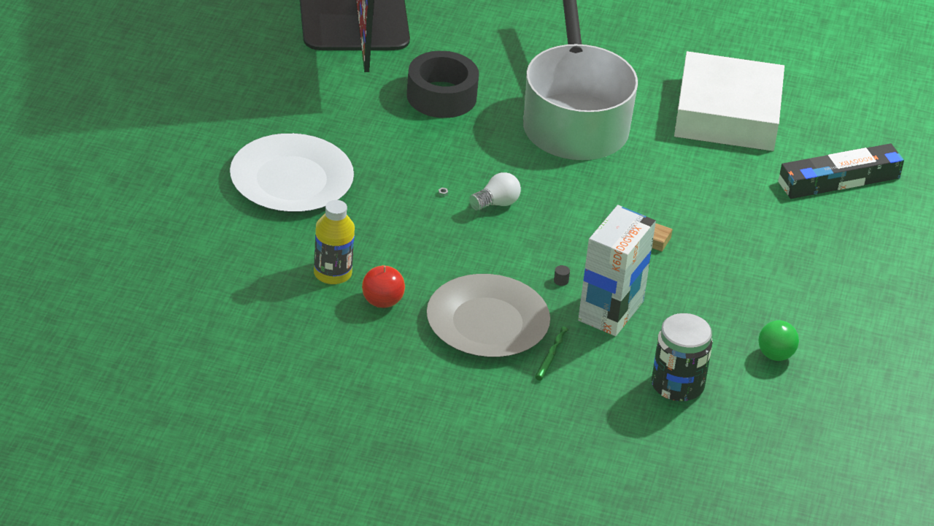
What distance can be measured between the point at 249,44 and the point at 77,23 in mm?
276

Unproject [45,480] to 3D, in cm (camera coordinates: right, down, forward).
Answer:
(-55.2, 28.5, 363.9)

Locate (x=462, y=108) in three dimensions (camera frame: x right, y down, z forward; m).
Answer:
(-0.006, -0.238, 4.286)

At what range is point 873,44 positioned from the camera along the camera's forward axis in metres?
4.514

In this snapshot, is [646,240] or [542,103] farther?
[542,103]

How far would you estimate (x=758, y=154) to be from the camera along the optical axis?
4.273m

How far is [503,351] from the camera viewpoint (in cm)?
387.2

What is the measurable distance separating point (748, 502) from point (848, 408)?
0.249 m

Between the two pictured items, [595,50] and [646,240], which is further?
[595,50]

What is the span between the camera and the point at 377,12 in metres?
4.467

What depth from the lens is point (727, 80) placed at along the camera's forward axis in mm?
4319

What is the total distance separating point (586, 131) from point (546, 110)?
0.068 metres

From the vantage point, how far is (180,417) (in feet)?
12.288

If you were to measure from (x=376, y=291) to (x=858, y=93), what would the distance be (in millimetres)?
955

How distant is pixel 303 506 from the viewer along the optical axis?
363.6cm

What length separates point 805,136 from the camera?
4.316 m

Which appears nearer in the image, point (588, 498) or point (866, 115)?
point (588, 498)
